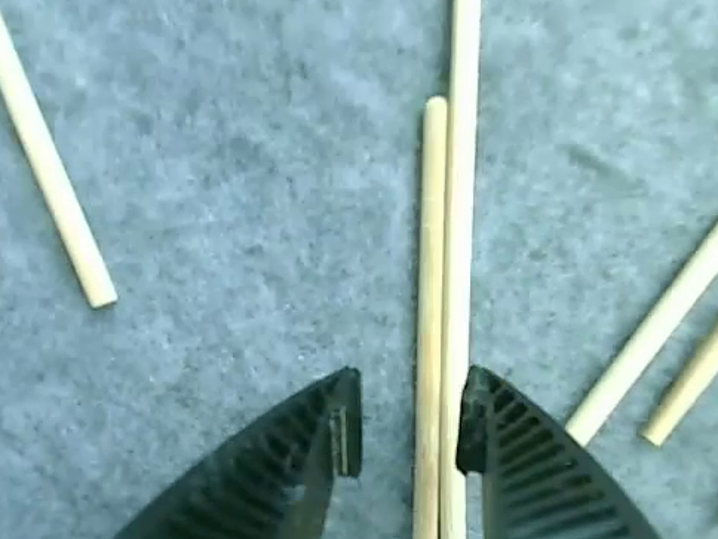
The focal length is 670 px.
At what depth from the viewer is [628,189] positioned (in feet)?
0.452

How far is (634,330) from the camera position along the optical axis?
14.0cm

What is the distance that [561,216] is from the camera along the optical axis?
0.140 meters

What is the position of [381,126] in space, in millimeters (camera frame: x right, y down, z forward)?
(5, -30, 142)

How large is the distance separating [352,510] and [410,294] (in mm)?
49

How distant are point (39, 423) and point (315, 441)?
0.079m

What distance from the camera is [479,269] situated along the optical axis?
14.2 centimetres

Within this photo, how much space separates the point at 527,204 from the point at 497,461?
0.061m

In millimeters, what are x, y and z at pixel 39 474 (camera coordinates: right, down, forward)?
(-71, 45, 155)

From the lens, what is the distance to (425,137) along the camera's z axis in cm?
14.1

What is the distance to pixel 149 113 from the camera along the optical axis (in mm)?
148

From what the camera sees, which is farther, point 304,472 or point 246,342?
point 246,342

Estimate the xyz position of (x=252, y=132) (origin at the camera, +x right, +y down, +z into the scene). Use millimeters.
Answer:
(-23, -29, 145)

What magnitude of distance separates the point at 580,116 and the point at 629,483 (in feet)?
0.261

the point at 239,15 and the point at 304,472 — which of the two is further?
the point at 239,15

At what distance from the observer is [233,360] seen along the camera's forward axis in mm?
149

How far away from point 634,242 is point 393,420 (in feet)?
0.211

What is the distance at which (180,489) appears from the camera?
3.73 inches

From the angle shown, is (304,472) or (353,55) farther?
(353,55)

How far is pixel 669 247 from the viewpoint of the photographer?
0.138 meters

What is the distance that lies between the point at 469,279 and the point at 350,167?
0.115 feet
